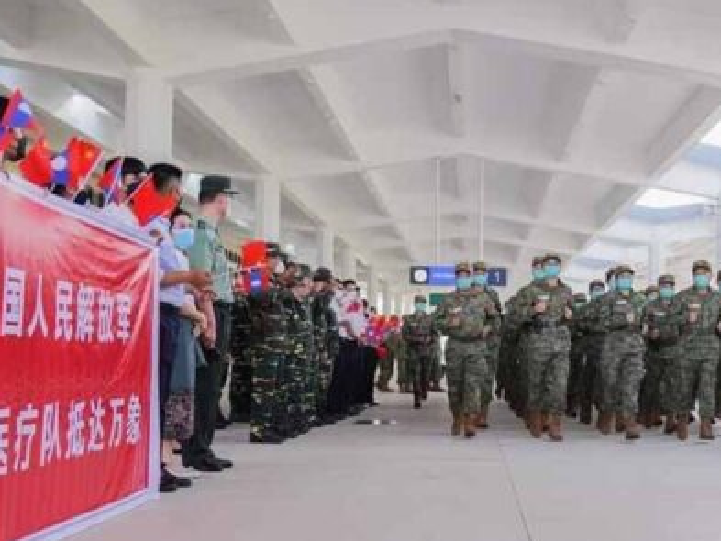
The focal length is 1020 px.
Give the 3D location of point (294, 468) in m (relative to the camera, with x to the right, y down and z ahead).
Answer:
(-0.44, 1.31, 6.76)

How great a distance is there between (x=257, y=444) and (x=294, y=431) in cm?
92

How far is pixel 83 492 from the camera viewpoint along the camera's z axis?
4289mm

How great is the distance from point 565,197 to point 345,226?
617 centimetres

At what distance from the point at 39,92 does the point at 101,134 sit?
2417mm

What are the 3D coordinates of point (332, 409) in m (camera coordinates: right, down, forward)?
(-0.34, 1.73, 12.70)

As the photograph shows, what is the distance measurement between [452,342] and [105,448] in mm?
5738

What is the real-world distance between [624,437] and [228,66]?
6641mm

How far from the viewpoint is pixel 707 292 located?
9864 millimetres

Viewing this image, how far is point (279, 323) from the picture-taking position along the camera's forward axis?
8.64m

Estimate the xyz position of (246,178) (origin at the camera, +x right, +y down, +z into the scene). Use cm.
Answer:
(-222, -178, 1995)

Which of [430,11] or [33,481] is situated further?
[430,11]

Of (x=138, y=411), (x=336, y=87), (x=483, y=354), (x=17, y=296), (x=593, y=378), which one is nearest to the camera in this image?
(x=17, y=296)

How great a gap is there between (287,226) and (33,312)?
85.4 feet

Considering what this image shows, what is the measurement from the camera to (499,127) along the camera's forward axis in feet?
67.2

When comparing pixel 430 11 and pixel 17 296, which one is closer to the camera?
pixel 17 296

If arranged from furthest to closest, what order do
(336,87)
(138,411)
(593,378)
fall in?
(336,87), (593,378), (138,411)

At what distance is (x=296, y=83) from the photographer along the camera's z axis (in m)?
16.1

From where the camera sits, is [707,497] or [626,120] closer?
[707,497]

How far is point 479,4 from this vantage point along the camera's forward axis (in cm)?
1322

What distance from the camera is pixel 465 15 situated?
43.0 feet

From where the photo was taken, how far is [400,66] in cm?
1654

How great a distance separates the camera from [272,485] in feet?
19.2
